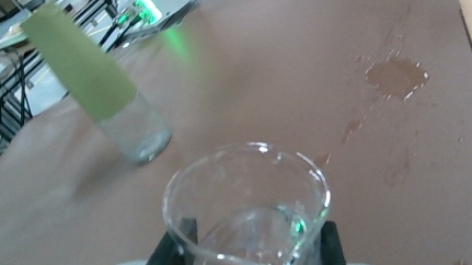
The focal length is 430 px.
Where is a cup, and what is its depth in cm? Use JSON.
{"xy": [255, 199], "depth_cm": 17.7}
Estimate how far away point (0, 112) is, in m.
1.451
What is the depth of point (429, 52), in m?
0.489
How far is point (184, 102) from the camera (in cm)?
67.3
